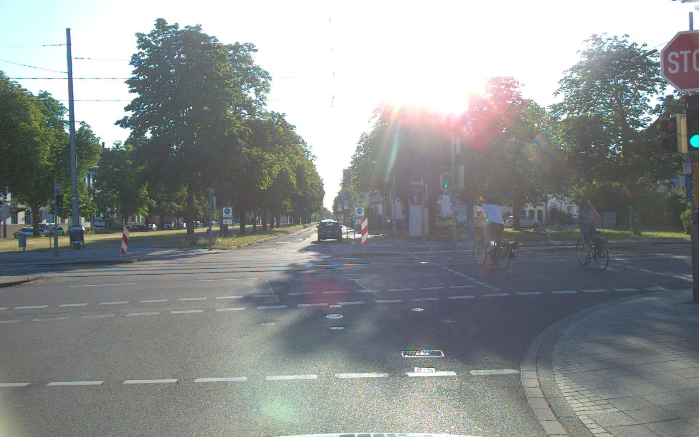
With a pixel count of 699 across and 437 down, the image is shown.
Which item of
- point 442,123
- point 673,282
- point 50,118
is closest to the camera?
point 673,282

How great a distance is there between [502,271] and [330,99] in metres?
8.93

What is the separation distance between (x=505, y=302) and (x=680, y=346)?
4.01 m

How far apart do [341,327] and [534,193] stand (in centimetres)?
4979

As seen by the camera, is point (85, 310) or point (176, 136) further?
point (176, 136)

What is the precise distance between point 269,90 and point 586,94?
24.4 metres

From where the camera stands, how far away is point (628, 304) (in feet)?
31.5

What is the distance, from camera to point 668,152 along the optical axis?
1236 inches

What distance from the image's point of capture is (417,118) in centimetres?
3739

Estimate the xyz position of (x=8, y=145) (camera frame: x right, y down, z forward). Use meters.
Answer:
(-31.78, -6.11, 53.92)

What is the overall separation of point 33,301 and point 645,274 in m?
13.3

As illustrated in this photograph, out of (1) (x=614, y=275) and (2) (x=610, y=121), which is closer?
(1) (x=614, y=275)

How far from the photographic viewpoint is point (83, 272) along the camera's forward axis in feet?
57.0

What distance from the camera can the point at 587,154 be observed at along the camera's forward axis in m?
32.8

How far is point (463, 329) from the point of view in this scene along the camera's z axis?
8078mm

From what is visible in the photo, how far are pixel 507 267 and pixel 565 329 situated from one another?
7.90 metres

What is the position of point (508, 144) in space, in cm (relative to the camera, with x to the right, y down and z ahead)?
(901, -393, 3448)

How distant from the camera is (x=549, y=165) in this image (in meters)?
33.6

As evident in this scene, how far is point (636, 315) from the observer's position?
8.49m

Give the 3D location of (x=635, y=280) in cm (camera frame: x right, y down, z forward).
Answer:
(607, 136, 1273)

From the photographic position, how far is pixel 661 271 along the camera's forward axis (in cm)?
1430

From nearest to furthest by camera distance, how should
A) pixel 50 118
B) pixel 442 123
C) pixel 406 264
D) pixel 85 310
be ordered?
pixel 85 310 < pixel 406 264 < pixel 442 123 < pixel 50 118

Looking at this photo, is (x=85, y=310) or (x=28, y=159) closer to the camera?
(x=85, y=310)
